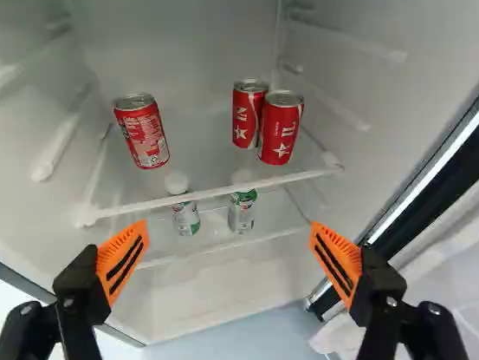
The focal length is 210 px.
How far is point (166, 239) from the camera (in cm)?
44.5
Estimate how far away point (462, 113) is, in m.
0.181
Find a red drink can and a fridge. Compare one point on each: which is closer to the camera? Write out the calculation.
Red drink can: at (249, 91), depth: about 30.5 cm
Fridge: at (386, 49), depth: about 22.9 cm
Depths: 22.9 < 30.5
Closer: fridge
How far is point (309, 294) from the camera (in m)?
0.528
